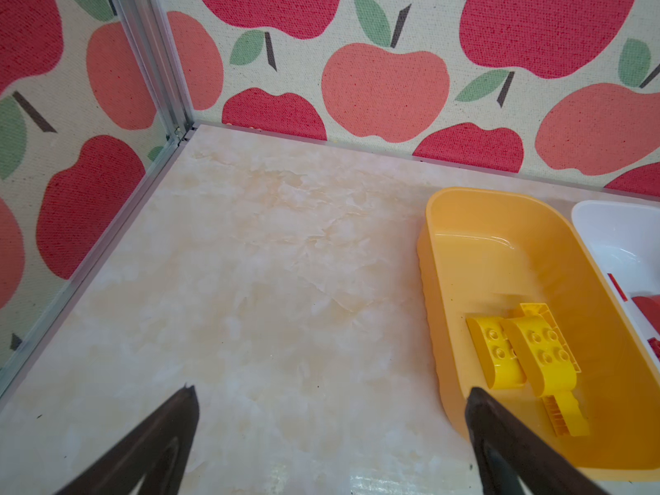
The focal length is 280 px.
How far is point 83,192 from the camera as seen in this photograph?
33.5cm

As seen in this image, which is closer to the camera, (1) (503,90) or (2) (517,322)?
(2) (517,322)

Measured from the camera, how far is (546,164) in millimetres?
465

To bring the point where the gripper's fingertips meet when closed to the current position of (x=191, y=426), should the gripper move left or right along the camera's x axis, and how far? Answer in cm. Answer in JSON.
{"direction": "left", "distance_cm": 4.5}

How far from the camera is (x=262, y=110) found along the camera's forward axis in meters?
0.460

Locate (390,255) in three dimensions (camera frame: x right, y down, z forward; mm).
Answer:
(75, 8, 339)

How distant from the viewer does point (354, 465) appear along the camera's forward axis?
0.224m

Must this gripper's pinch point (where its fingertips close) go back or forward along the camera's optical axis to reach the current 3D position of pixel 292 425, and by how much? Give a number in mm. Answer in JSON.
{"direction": "forward", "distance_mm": 140}

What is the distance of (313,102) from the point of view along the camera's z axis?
1.440 ft

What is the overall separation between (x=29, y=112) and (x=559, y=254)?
1.842ft

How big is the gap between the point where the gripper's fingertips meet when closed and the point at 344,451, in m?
0.171

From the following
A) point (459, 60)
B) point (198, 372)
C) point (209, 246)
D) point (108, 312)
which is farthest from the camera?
point (459, 60)

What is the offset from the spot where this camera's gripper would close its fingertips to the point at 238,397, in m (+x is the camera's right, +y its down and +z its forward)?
(-0.079, 0.072, 0.147)

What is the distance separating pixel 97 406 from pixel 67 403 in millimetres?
24

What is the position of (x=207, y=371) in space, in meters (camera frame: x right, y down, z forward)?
(-0.110, 0.104, 0.252)

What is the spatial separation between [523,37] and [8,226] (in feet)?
1.977

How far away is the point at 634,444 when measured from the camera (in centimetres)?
21.2

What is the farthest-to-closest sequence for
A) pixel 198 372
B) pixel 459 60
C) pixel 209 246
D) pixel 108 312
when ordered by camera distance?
pixel 459 60 > pixel 209 246 > pixel 108 312 > pixel 198 372

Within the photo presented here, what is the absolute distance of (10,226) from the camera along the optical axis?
0.266 meters

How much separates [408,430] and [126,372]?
25.0 centimetres

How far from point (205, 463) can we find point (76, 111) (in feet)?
1.213

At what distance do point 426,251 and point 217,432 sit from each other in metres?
0.243

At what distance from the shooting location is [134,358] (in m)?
0.252

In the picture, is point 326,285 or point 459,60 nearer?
point 326,285

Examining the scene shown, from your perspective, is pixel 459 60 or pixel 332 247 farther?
pixel 459 60

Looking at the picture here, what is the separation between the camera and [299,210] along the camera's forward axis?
0.367 m

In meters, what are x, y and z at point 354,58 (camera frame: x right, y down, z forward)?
(0.035, -0.250, 0.386)
